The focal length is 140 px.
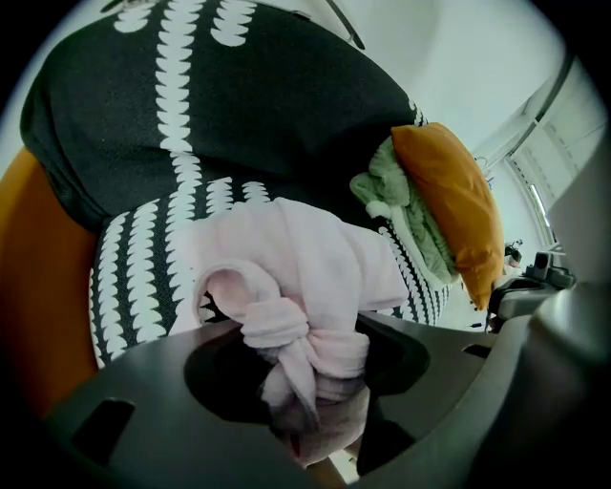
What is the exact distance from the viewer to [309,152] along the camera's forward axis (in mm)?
260

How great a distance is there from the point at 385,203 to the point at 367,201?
45 mm

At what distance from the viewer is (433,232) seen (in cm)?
30.5

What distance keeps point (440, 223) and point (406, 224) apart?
0.089m

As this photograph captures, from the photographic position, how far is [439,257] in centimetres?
31.1

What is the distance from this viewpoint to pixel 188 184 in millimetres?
201

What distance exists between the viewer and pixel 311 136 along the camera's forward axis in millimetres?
232

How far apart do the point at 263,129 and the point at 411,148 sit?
0.296 meters

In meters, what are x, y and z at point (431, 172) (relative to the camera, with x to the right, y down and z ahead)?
(0.265, -0.154, 0.231)

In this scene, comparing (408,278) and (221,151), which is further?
(408,278)

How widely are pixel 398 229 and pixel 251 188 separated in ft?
1.207

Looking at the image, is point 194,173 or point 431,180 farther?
point 431,180

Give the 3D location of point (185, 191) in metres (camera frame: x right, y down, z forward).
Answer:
(-0.209, -0.092, 0.198)

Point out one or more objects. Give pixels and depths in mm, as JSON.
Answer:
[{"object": "green knitted fabric", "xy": [410, 205], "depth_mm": 328}]

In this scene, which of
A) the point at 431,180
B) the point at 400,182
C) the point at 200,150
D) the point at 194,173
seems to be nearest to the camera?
the point at 200,150

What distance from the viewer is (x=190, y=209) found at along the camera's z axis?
0.629ft

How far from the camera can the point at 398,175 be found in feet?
0.928

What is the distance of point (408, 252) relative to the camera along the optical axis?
34.2cm
